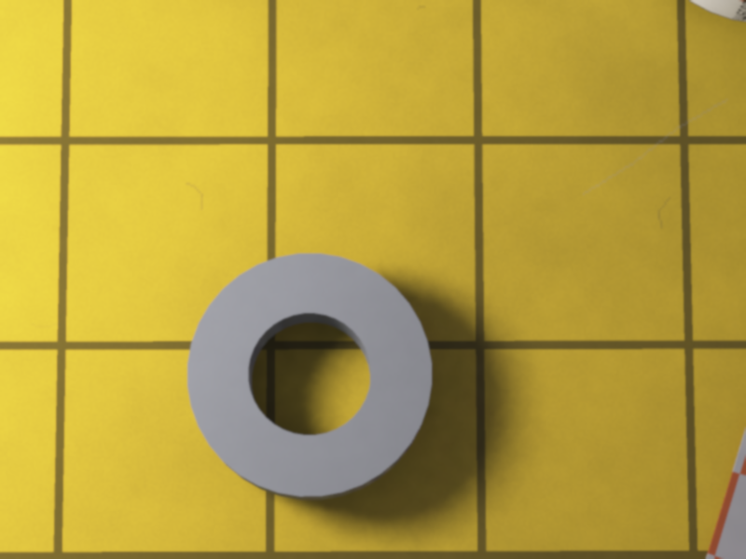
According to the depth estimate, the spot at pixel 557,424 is 0.60 m from the camera.
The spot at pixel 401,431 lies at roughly 0.58 m from the camera.
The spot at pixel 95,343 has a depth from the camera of 0.60 m.
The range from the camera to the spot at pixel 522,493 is 0.60 m.
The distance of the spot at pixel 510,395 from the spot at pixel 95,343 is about 0.11 m.
